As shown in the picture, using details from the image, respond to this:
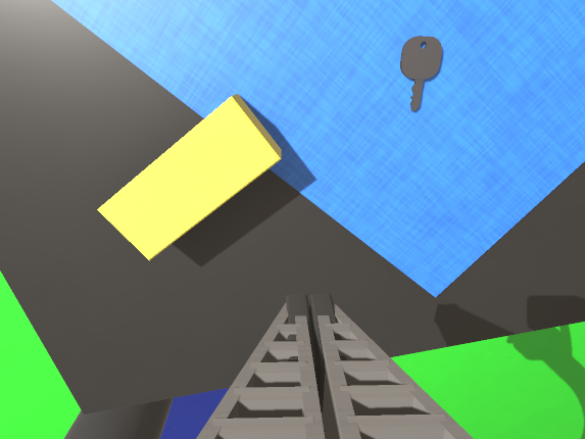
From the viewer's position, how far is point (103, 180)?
263mm

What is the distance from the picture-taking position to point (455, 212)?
27.6cm

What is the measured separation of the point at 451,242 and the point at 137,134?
241mm

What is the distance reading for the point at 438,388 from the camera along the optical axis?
1.156 meters

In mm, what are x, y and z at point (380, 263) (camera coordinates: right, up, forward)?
(69, -35, 292)

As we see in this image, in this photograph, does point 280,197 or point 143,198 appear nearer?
point 143,198

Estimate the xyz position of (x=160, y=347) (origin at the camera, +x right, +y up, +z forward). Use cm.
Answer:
(-11.3, -11.0, 31.6)

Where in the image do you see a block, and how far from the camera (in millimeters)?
(193, 178), 226 millimeters

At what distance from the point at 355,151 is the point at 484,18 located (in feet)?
0.360

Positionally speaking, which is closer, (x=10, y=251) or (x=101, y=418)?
(x=10, y=251)

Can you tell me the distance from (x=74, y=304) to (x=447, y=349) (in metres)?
1.073

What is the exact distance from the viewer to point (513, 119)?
0.831 feet

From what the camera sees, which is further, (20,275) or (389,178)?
(20,275)

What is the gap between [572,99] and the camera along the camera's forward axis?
9.83 inches

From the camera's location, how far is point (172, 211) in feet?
0.766

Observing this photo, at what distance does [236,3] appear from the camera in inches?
8.83

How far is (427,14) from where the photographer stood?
22.9 cm

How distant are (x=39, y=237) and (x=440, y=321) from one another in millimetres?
325

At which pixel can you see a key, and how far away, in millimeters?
(420,62), 236 millimeters
